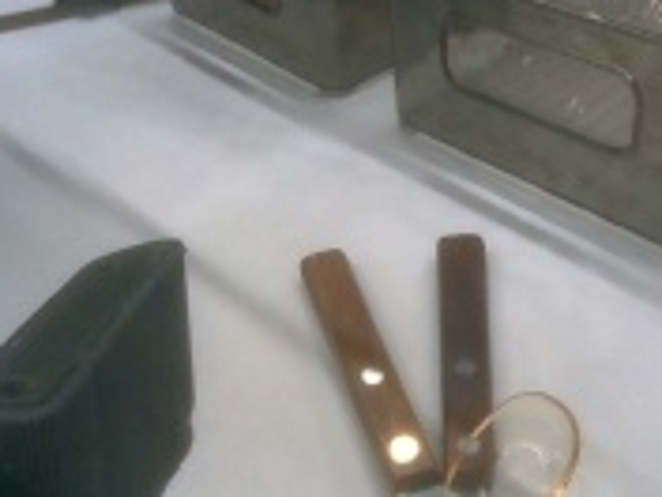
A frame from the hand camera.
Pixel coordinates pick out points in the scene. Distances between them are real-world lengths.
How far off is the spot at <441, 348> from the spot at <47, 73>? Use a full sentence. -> The real-world distance between the spot at <47, 73> and the spot at <441, 348> is approximately 11.1 inches.
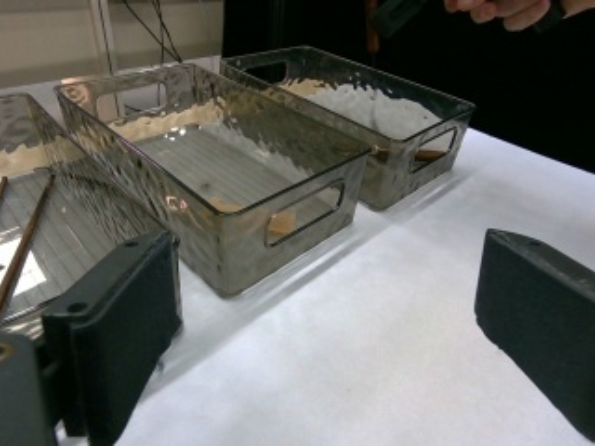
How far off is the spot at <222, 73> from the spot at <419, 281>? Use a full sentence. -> The real-world distance between the spot at <419, 281> and the spot at <222, 73> is approximately 13.3 inches.
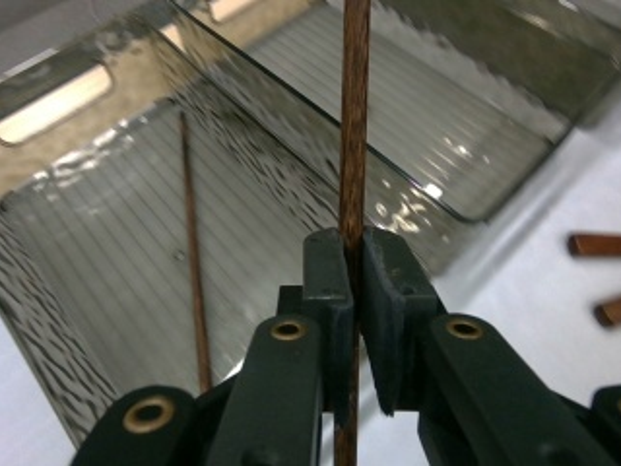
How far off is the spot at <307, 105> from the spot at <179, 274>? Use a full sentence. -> The real-world distance between the spot at <179, 274> and the spot at <307, 105> is approximately 5.2 inches.
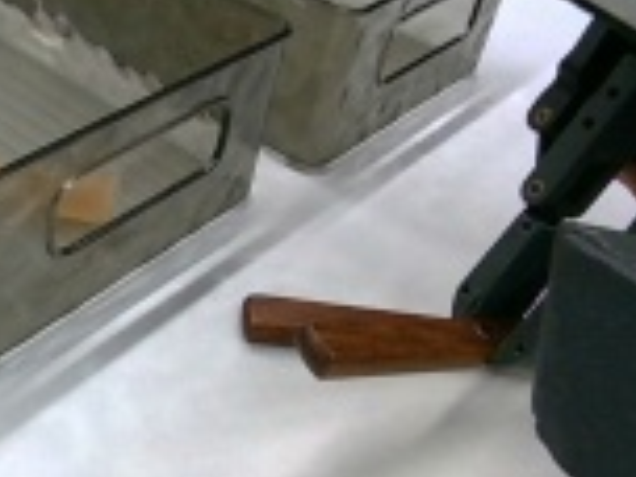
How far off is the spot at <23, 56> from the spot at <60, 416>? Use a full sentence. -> The real-world distance between the spot at <60, 416> and the spot at <23, 56> is approximately 8.4 inches.
